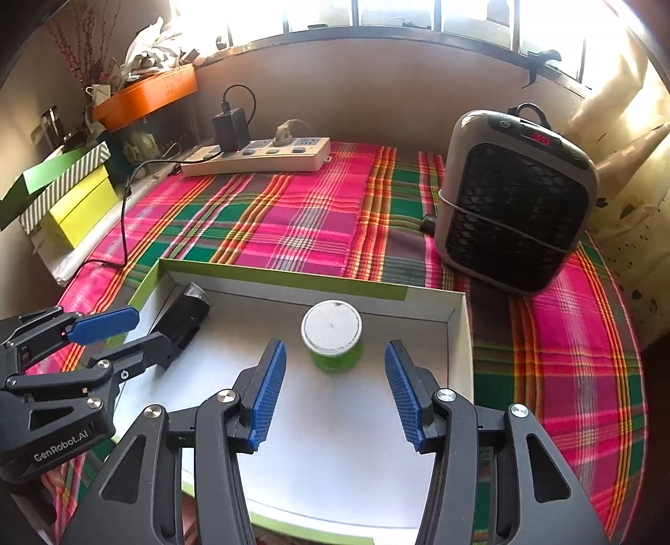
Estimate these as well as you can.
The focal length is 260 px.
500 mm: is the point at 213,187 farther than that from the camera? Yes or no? no
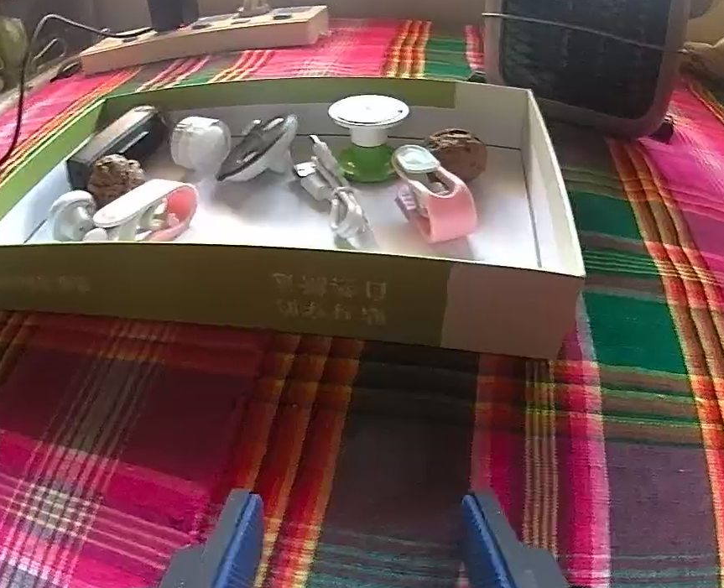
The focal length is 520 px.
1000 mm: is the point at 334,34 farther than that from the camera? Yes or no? no
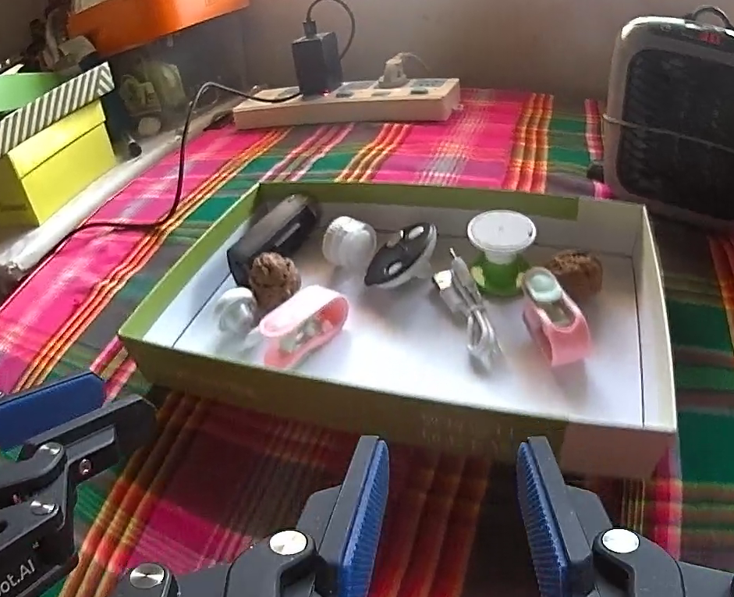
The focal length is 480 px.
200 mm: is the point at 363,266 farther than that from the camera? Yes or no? yes
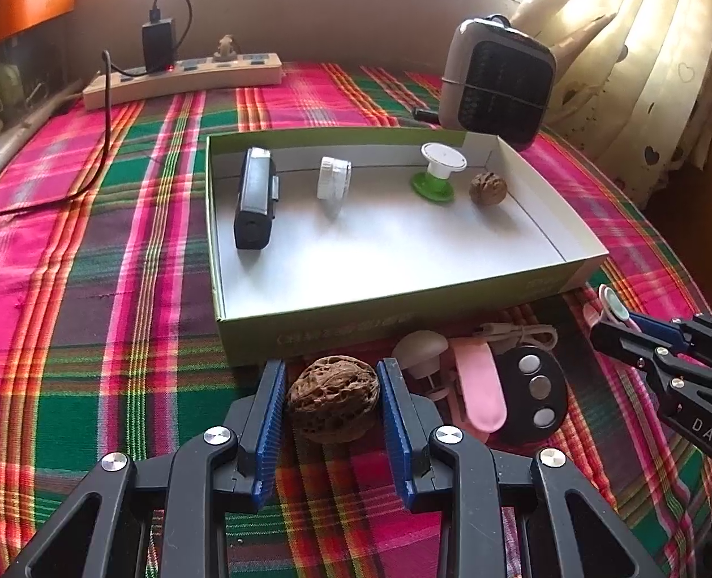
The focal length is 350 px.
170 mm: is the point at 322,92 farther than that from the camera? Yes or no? yes
